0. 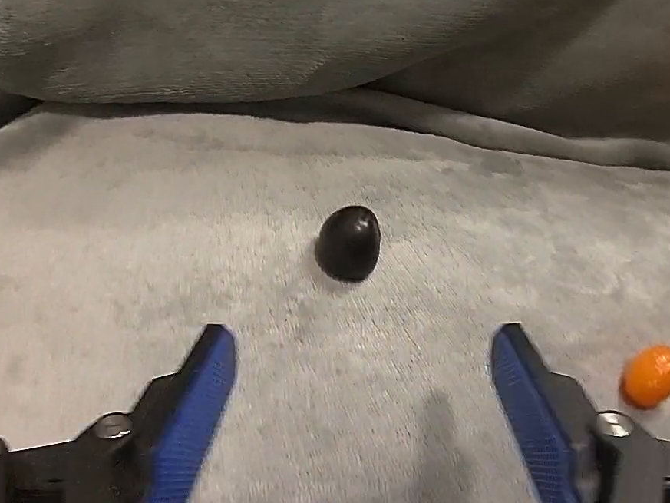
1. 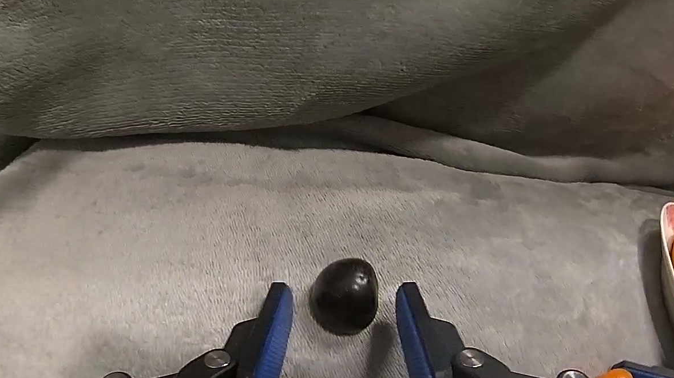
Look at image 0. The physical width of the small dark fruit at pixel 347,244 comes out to 24mm.
